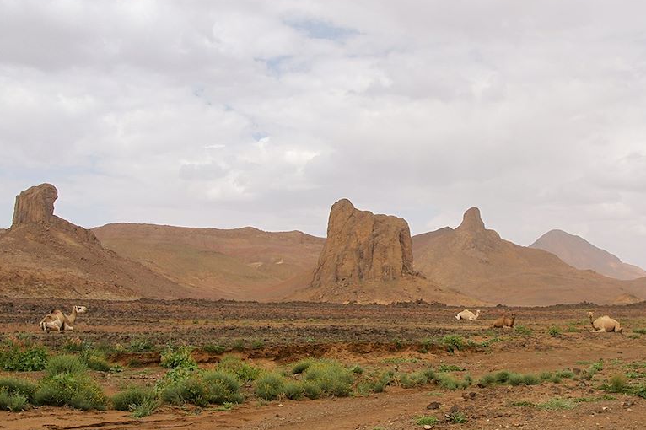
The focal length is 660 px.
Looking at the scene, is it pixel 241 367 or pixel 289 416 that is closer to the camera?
pixel 289 416

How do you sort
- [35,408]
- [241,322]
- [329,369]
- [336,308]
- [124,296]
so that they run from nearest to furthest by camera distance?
[35,408], [329,369], [241,322], [336,308], [124,296]

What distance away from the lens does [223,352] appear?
22.0m

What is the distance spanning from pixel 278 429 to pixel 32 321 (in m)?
26.9

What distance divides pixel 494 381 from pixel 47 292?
2421 inches

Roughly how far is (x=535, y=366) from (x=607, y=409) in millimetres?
8987

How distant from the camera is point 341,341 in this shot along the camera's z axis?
26.1 m

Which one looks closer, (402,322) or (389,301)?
(402,322)

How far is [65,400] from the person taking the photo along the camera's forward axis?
1248 cm

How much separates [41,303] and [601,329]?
139 feet

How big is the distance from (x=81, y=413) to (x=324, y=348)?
12.5 meters

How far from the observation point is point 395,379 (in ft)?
57.6

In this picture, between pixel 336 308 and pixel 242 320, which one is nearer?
pixel 242 320

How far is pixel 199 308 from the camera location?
59.6 m

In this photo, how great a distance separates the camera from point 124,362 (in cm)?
1987

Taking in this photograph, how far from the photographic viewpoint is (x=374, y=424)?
1159cm

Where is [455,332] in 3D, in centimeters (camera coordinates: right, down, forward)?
(678, 601, 3371)

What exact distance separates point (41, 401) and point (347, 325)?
94.4 feet

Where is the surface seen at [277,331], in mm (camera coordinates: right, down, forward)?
(-2287, 5814, 32788)

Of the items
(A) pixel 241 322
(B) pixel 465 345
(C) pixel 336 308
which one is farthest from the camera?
(C) pixel 336 308

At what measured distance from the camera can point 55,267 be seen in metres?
77.7

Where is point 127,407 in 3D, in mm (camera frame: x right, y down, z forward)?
(-3787, 3739, 12774)

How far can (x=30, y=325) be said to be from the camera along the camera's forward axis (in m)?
32.1
